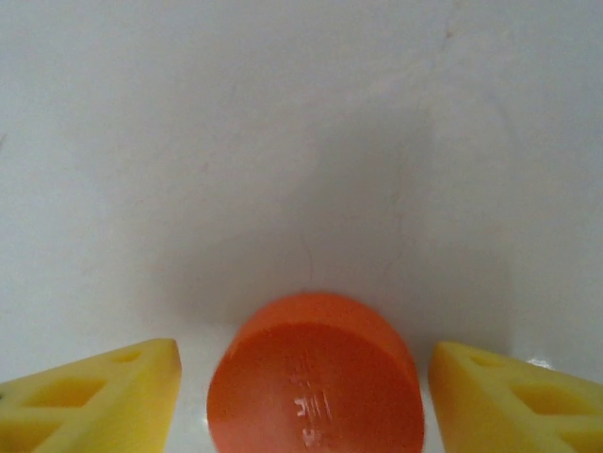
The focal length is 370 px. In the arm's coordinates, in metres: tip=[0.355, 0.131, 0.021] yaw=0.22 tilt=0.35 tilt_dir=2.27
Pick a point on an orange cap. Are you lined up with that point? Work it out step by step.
Orange cap: pixel (316, 378)
Going straight down, the gripper lands at: (304, 359)
Offset right in the picture ≈ 0.004 m
Offset up in the picture ≈ 0.002 m
Picture right, in the arm's axes = (cos(yaw), sin(yaw)) = (cos(0.22), sin(0.22)) = (0.976, 0.218)
Picture up, in the arm's axes = (-sin(yaw), cos(yaw)) = (-0.218, 0.976)
Move = offset right × picture right + offset up × picture up = 0.004 × (0.976, 0.218) + 0.002 × (-0.218, 0.976) = (0.003, 0.003) m
New position = tip + move = (0.355, 0.131) + (0.003, 0.003) = (0.358, 0.134) m
Length of the move = √(0.003² + 0.003²) = 0.004 m
Lined up (within 0.02 m)? 0.004 < 0.02, so yes
